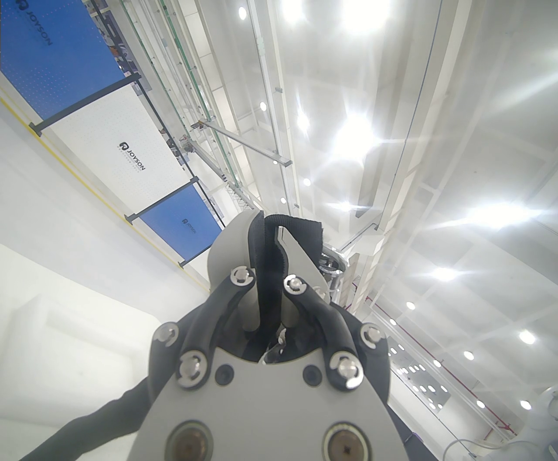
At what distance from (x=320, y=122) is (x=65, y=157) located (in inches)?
166.96

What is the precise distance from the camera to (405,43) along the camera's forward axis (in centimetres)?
273.4

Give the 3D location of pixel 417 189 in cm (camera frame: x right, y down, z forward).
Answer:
(298.0, -83.6, 412.2)

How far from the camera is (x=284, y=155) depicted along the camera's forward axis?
5.207 meters

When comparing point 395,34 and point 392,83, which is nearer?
point 395,34

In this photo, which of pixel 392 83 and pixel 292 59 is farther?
pixel 292 59

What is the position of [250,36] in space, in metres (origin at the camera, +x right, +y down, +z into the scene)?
(-0.402, -3.917, 4.014)

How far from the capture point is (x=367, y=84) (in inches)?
126.62

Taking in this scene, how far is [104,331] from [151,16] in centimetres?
786.5

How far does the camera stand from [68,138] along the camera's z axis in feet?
7.089

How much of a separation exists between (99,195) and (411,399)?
9.735 metres

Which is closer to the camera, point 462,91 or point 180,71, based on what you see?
point 462,91

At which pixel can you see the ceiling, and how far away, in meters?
(435, 131), 3.297 meters

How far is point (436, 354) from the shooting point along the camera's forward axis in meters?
6.375

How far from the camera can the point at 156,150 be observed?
2.700 m

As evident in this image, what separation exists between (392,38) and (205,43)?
15.912 ft

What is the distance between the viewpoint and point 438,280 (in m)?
4.867

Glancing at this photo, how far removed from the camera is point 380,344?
7.1 cm
